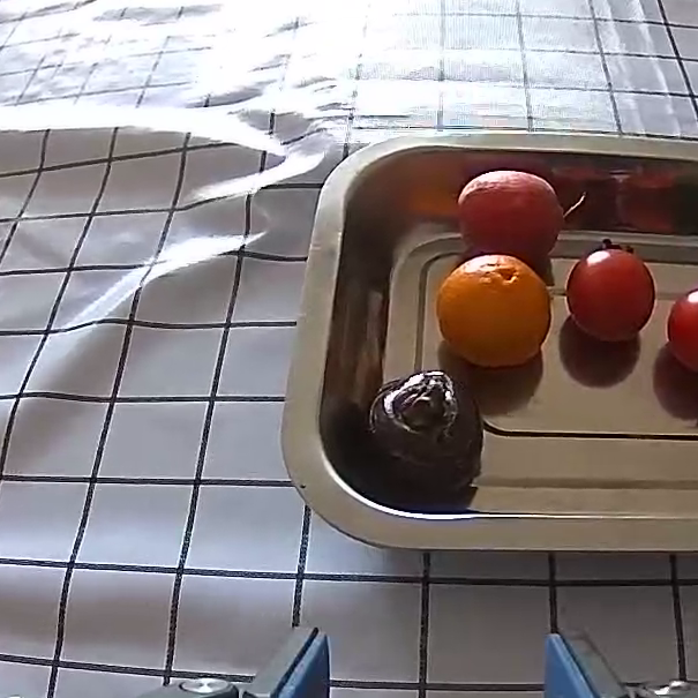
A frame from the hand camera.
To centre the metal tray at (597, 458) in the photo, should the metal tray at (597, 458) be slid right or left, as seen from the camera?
Left
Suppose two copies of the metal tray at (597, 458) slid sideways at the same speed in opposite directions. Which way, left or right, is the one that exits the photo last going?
Left
